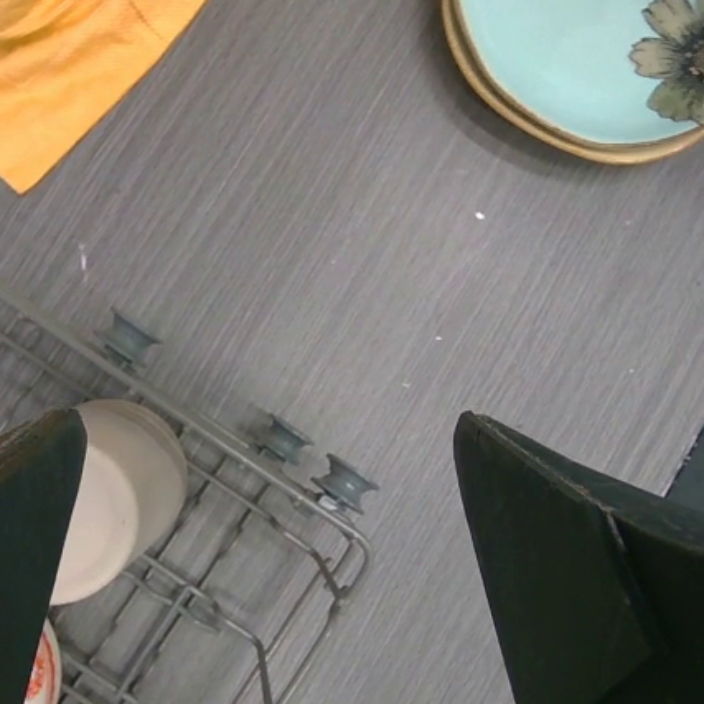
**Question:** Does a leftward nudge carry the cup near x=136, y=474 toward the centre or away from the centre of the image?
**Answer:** away from the centre

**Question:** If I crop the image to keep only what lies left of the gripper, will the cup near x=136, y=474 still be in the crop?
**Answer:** yes

